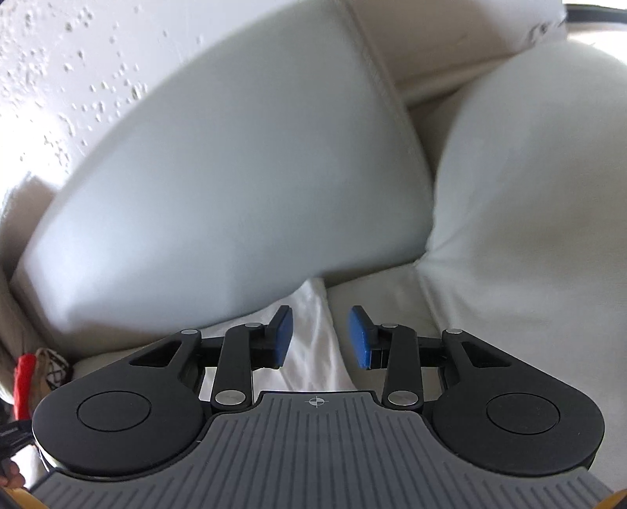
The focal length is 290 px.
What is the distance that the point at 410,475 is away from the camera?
3.7cm

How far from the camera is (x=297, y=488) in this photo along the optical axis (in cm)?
3.6

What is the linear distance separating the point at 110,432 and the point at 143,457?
0.46 inches

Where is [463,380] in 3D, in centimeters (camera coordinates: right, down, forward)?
(3.6, 3.3, 6.2)

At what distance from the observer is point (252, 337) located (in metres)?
0.088

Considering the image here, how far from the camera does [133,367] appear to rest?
6.1cm

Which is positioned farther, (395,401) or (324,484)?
(395,401)

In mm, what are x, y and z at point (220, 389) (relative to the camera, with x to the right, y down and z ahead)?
(-24, 33, 61)

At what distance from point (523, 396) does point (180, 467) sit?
76mm

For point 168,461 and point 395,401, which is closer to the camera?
point 168,461

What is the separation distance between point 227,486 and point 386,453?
0.029 meters

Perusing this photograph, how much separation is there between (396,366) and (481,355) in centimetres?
2.7

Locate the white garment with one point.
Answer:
(317, 352)

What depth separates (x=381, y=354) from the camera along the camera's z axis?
0.088 m

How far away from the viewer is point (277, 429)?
49mm

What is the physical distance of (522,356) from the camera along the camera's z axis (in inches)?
4.49

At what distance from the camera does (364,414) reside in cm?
5.4
